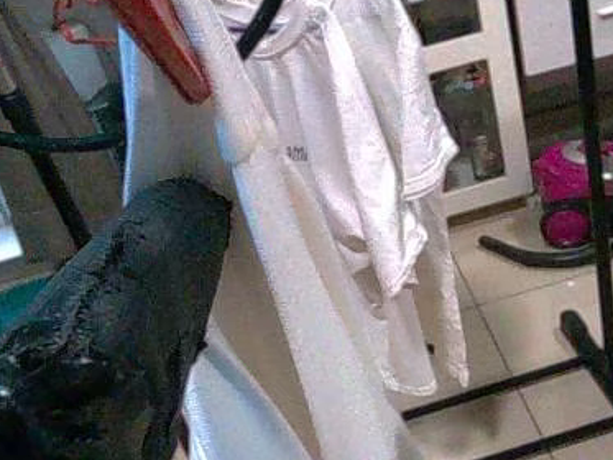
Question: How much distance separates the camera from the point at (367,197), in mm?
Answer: 722 mm.

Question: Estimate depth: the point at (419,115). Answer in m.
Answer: 0.693 m.

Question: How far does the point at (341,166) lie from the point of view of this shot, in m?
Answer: 0.745 m.

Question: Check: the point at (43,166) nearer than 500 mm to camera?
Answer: No.

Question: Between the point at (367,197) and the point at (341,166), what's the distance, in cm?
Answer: 5.1 cm.

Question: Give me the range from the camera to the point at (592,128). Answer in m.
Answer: 0.864 m.

